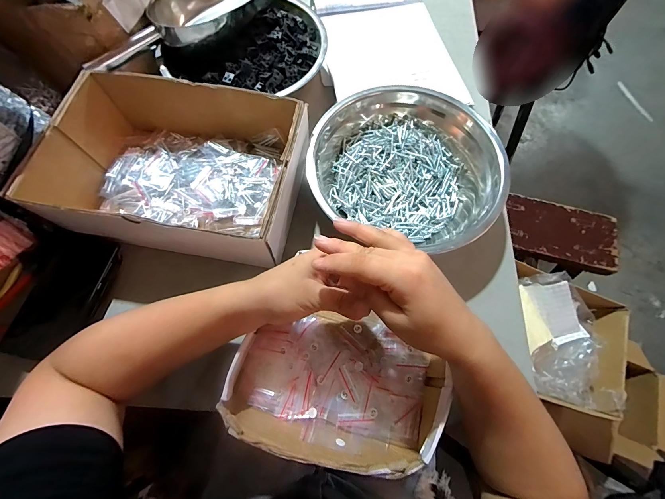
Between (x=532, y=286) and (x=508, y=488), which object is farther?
(x=532, y=286)

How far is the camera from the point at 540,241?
2.404 feet

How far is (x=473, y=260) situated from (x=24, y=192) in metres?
0.54

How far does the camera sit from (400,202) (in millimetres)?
430

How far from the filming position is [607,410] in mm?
617

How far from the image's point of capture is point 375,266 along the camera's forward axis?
0.746 feet

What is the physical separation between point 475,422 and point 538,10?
902mm

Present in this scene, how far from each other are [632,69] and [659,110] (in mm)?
251

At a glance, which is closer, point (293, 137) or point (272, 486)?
point (293, 137)

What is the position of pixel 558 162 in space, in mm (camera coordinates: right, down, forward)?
(1069, -411, 1436)

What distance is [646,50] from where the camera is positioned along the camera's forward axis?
4.842 feet

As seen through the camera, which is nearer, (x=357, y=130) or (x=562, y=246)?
(x=357, y=130)

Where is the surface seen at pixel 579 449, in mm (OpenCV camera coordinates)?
(578, 468, 711)

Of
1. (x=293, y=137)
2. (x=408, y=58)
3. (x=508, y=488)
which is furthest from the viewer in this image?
(x=408, y=58)

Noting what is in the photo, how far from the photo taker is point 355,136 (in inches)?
17.97

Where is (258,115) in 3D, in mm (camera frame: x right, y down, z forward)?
(-97, -177, 402)

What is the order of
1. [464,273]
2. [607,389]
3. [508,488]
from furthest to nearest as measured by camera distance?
[607,389]
[464,273]
[508,488]

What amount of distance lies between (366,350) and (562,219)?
68.9 centimetres

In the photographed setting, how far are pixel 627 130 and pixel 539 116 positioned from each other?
42.4 centimetres

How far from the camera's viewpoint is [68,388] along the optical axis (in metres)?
0.27

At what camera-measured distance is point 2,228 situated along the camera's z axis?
37.7 centimetres

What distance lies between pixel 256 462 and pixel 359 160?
0.52 metres

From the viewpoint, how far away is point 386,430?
12.98 inches
